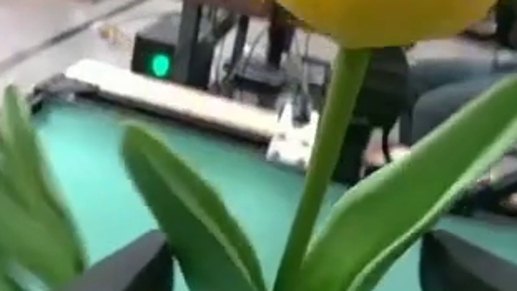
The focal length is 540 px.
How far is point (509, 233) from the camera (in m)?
0.609
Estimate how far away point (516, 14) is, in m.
1.639
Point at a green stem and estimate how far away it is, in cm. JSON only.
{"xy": [353, 59], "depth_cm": 9.0}
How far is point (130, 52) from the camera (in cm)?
336.4
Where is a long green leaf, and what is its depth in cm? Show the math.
Pixel: (393, 207)
Endpoints: (376, 174), (430, 226)
Apparent size = √((430 - 376)² + (226 - 174)²) = 75 px
Physical size ≈ 1.6 cm
Depth = focal length · physical size / apparent size = 540 · 1.6 / 75 = 11.5 cm
